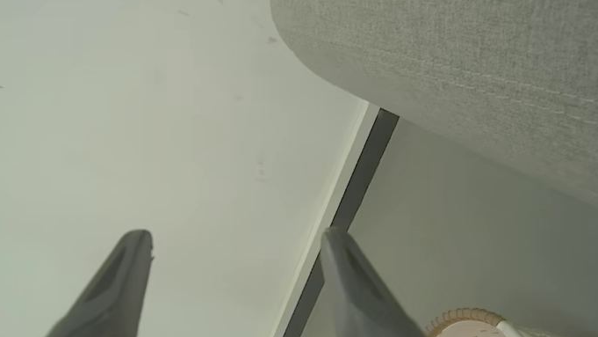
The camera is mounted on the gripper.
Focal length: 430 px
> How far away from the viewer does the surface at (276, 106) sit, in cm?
I'd say 66.6 cm.
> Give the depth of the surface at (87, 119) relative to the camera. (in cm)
About 58.0 cm.
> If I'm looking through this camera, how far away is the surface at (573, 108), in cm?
The depth is 17.4 cm.
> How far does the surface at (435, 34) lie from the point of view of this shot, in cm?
Roughly 22.8 cm from the viewpoint.
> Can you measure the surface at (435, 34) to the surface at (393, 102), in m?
approx 0.089 m
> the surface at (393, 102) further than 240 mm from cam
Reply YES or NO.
YES
